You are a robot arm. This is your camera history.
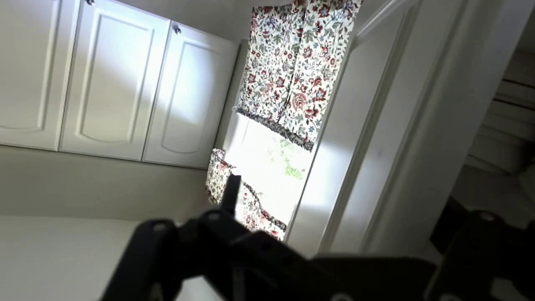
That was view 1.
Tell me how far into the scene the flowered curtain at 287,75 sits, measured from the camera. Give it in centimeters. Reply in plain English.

The flowered curtain at 287,75 sits about 115cm away.

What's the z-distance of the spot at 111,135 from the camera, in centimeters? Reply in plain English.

Close to 158cm.

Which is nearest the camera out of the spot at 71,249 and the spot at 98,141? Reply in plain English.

It looks like the spot at 71,249 is nearer.

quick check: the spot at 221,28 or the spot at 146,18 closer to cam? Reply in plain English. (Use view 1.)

The spot at 146,18 is nearer.

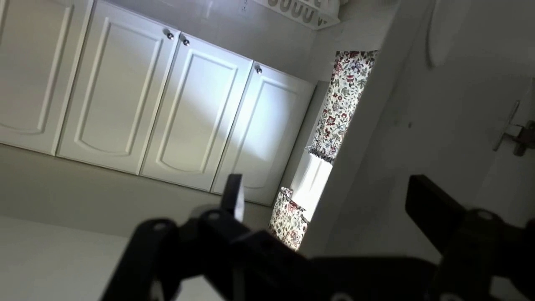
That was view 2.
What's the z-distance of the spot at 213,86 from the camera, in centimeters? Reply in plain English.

161cm, roughly.

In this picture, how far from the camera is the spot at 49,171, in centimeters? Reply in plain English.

145cm from the camera.

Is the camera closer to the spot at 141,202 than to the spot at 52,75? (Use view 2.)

No

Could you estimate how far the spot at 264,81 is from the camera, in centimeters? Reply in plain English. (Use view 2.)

Close to 167cm.

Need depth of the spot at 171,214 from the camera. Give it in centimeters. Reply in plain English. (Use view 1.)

Roughly 180cm from the viewpoint.

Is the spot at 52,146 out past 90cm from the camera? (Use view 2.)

Yes

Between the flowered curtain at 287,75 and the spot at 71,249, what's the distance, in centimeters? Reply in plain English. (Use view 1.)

Around 120cm, point to point.

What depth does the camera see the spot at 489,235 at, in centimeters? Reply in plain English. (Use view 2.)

Estimated at 10cm.

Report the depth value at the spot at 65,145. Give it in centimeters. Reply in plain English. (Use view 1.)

About 150cm from the camera.

